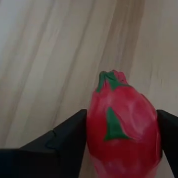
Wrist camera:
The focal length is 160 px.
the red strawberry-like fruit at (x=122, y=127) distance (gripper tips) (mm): 29
